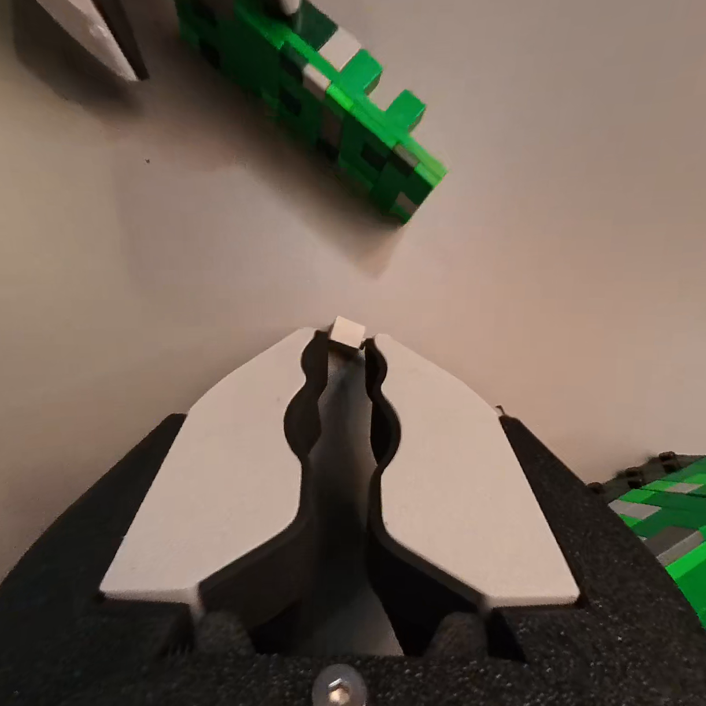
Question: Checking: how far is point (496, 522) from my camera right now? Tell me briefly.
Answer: Measured from the camera, point (496, 522) is 7.2 centimeters away.

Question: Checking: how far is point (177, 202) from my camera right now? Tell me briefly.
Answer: Measured from the camera, point (177, 202) is 14.5 centimeters away.

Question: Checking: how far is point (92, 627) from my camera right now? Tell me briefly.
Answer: Measured from the camera, point (92, 627) is 5.7 centimeters away.

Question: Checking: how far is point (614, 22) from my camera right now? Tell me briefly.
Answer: Measured from the camera, point (614, 22) is 21.4 centimeters away.

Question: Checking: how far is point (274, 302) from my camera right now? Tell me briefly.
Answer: Measured from the camera, point (274, 302) is 14.7 centimeters away.

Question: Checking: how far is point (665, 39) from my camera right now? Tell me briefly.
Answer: Measured from the camera, point (665, 39) is 22.0 centimeters away.

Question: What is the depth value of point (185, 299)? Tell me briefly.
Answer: From the viewpoint of this photo, point (185, 299) is 14.0 centimeters away.

